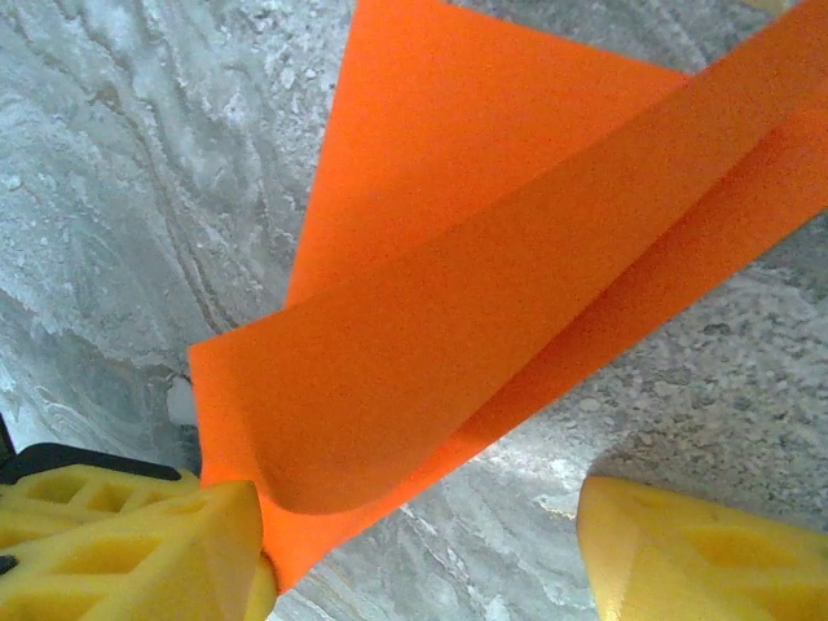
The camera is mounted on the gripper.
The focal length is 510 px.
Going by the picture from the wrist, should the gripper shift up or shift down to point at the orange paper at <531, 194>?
The answer is up.

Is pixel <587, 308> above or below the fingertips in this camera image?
Pixel <587, 308> appears above the fingertips in the camera image.

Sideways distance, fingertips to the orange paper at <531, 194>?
1.3 centimeters right to line up with the orange paper at <531, 194>.

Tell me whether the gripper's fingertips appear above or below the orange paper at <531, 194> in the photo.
The gripper's fingertips appear below the orange paper at <531, 194> in the photo.

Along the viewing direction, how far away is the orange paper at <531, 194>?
The orange paper at <531, 194> sits about 6.3 centimeters away.

